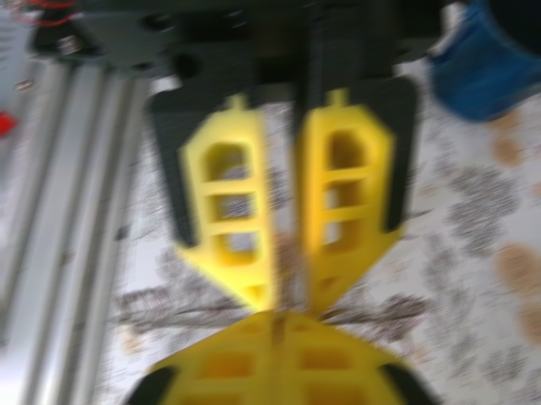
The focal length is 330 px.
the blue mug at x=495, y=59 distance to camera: 23.7 centimetres.
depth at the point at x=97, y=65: 29.1 centimetres.
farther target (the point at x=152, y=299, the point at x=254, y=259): The point at x=152, y=299.
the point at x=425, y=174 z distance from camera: 28.2 centimetres.
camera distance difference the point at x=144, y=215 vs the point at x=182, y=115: 17.6 centimetres.
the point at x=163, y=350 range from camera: 22.4 centimetres.
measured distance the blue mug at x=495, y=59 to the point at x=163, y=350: 31.4 centimetres.
